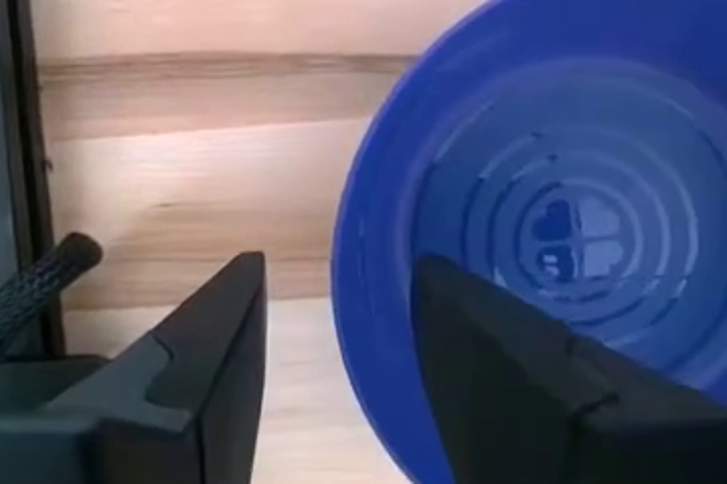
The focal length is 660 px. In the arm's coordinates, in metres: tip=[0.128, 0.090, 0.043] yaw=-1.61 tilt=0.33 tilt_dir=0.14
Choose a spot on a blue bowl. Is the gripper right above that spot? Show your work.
Blue bowl: pixel (644, 146)
Spot straight below the gripper: (340, 264)
Error right in the picture ≈ 0.071 m
Error up in the picture ≈ 0.024 m
Picture right, in the arm's axes = (cos(yaw), sin(yaw)) = (cos(-1.61), sin(-1.61)) = (-0.039, -0.999)
Picture up, in the arm's axes = (-sin(yaw), cos(yaw)) = (0.999, -0.039)
Move = error right × picture right + error up × picture up = 0.071 × (-0.039, -0.999) + 0.024 × (0.999, -0.039) = (0.021, -0.072) m
New position = tip + move = (0.128, 0.090) + (0.021, -0.072) = (0.149, 0.018) m
Distance to move = √(0.021² + (-0.072)²) = 0.075 m
Lined up (within 0.02 m)? 0.075 ≥ 0.02, so no
